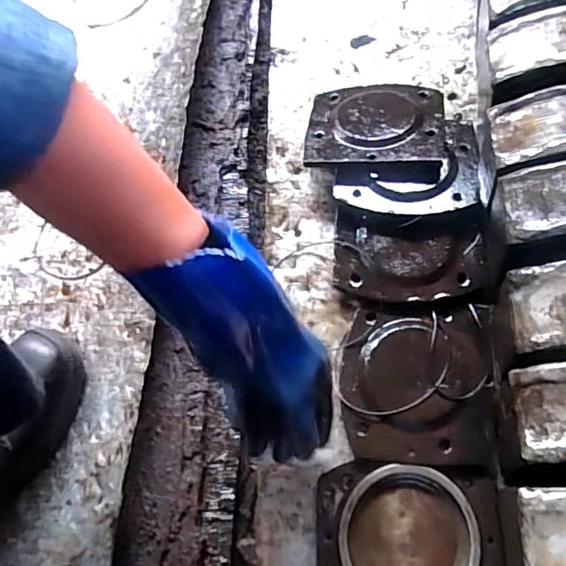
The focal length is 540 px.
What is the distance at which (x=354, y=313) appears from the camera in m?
0.557

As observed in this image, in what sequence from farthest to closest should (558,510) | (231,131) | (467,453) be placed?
(231,131) → (467,453) → (558,510)

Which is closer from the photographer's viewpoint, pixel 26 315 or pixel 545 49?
pixel 545 49

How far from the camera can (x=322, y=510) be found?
49.5cm

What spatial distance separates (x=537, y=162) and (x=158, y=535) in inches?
17.86

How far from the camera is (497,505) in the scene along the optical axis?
0.461 meters

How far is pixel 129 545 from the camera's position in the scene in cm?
50.7

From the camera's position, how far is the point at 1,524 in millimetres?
555

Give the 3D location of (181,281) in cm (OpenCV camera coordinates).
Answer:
(-6.3, -0.2, 34.9)

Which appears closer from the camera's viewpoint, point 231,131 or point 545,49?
point 545,49

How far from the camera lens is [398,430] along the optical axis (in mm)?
493

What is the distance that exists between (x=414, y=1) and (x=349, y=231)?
1.256 feet

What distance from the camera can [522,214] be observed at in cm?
38.4

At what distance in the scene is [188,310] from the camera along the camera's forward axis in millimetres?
368

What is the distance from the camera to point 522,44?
1.427 feet

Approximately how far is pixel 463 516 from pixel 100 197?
0.394m

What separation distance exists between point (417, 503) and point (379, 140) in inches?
14.50

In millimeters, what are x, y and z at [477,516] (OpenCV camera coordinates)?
(170, 202, 465)

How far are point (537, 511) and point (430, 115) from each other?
1.411 ft

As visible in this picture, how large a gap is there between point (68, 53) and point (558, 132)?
348 mm

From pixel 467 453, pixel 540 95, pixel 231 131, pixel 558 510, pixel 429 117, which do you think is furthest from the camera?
pixel 231 131

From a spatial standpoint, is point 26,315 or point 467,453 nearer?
point 467,453

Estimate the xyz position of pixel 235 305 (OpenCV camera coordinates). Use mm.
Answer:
(-29, 14, 357)
